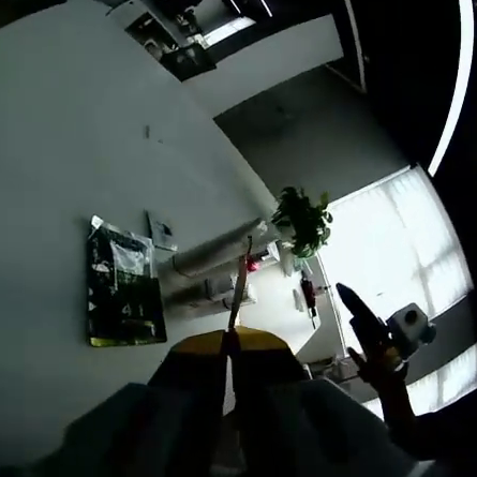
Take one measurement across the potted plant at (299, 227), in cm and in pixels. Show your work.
Actual size ≈ 31.2 cm
Edges: (295, 255), (305, 195)
Size in pixels = √((305 − 295)² + (255 − 195)²) = 61 px
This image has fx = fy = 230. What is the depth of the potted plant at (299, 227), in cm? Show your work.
Depth = focal length × actual size / size in pixels = 230 × 31.2 / 61 = 117.6 cm
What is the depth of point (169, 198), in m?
0.449
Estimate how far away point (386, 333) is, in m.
0.254
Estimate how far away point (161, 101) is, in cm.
61.9
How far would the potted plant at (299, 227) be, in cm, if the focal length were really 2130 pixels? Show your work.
Depth = focal length × actual size / size in pixels = 2130 × 31.2 / 61 = 1089.4 cm
